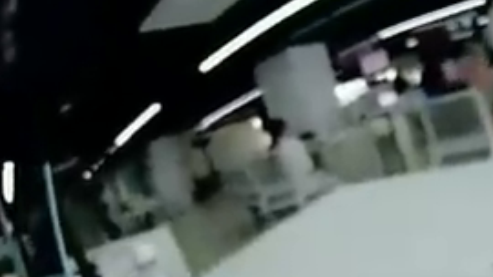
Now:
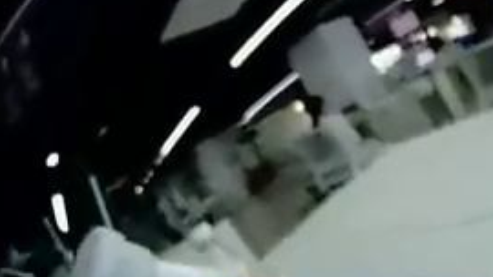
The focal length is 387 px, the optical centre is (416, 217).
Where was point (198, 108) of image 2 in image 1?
[159, 105]
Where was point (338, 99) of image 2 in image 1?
[296, 124]
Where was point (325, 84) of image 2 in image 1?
[286, 107]
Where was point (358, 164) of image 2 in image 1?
[304, 195]
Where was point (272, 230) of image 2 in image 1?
[209, 242]
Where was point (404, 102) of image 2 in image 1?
[360, 139]
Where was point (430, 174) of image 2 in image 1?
[371, 225]
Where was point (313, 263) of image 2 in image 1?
out of view
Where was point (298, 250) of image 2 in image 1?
out of view
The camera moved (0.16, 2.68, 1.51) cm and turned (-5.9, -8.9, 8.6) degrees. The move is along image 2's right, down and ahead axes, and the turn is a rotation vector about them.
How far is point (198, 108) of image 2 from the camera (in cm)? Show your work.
Same point in image 1: (159, 105)
Lens distortion: too large to triangulate
Depth ≈ 498.6 cm
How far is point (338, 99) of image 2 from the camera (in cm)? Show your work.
Same point in image 1: (296, 124)
Lens distortion: too large to triangulate
Depth ≈ 566.8 cm
